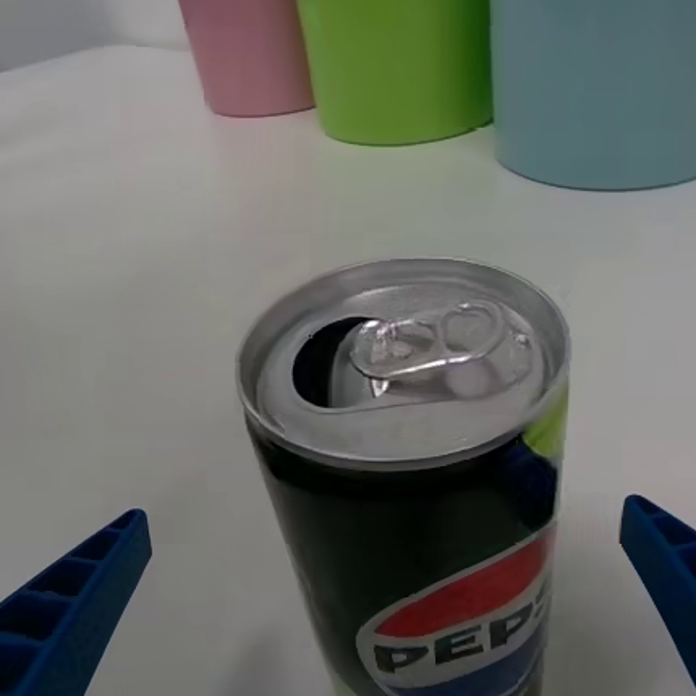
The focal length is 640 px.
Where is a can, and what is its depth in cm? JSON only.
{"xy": [411, 533], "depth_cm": 8.7}
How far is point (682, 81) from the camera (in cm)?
33.7
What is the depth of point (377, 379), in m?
0.10
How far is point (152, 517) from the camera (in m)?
0.21
